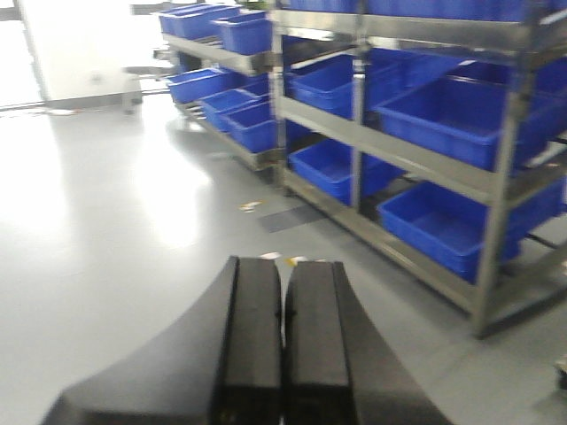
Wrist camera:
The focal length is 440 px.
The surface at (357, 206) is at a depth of 1823 millimeters.
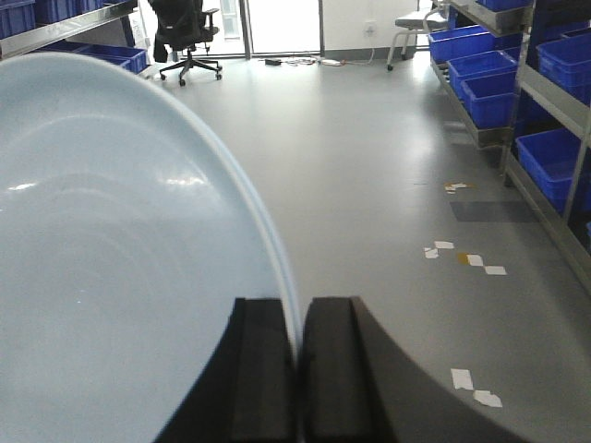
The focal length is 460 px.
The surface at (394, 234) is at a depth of 1932 millimeters.
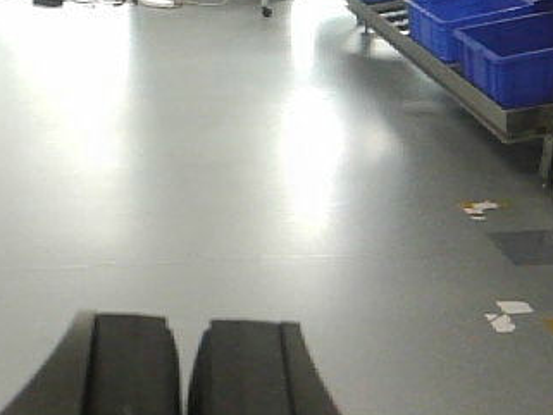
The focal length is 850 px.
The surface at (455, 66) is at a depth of 2972 millimeters.
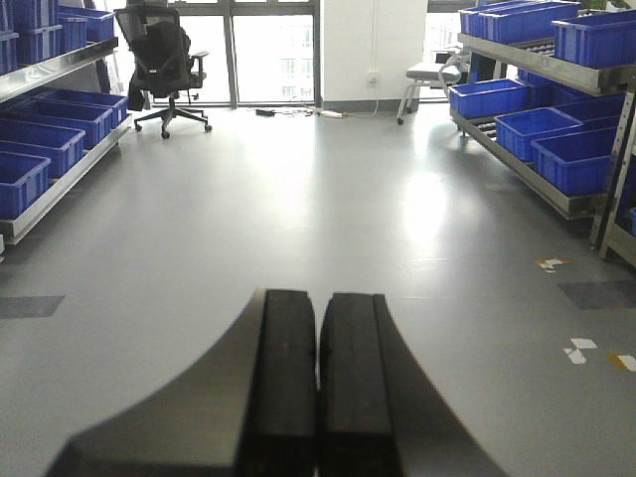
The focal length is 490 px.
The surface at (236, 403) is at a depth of 73 millimeters.
